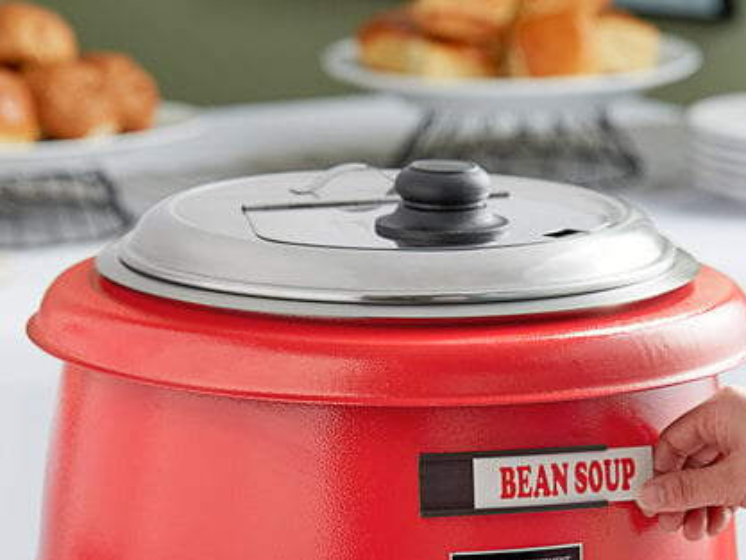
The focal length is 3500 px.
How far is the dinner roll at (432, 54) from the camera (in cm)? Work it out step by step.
Edge pixels: (354, 40), (496, 58)
Real size ≈ 16.9 cm
Size in pixels = √((496 − 354)² + (58 − 40)²) = 143 px
Distance = focal length × real size ÷ size in pixels = 3500 × 16.9 ÷ 143 = 413.6 cm
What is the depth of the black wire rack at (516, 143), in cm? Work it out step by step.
Edge pixels: (389, 160), (643, 162)
Real size ≈ 32.3 cm
Size in pixels = √((643 − 389)² + (162 − 160)²) = 254 px
Distance = focal length × real size ÷ size in pixels = 3500 × 32.3 ÷ 254 = 445.1 cm
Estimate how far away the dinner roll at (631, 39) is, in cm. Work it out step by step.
Edge pixels: (593, 43), (661, 43)
Real size ≈ 8.0 cm
Size in pixels = 661 − 593 = 68 px
Distance = focal length × real size ÷ size in pixels = 3500 × 8.0 ÷ 68 = 411.8 cm
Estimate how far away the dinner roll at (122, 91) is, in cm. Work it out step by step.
Edge pixels: (103, 51), (144, 130)
Real size ≈ 9.7 cm
Size in pixels = √((144 − 103)² + (130 − 51)²) = 89 px
Distance = focal length × real size ÷ size in pixels = 3500 × 9.7 ÷ 89 = 381.5 cm
